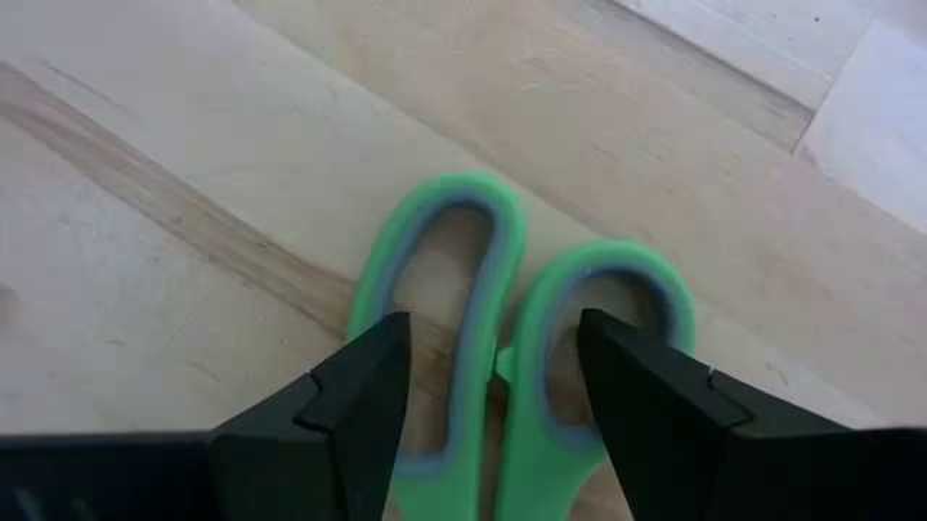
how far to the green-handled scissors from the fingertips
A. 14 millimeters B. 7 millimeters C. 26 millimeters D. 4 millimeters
C
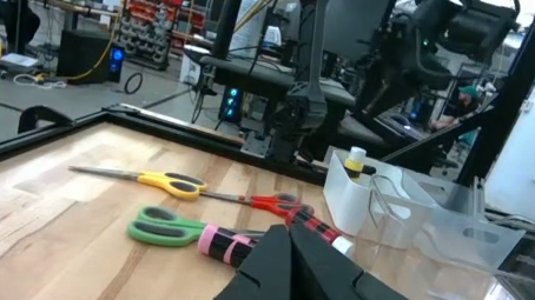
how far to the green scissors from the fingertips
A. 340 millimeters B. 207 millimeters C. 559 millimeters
A
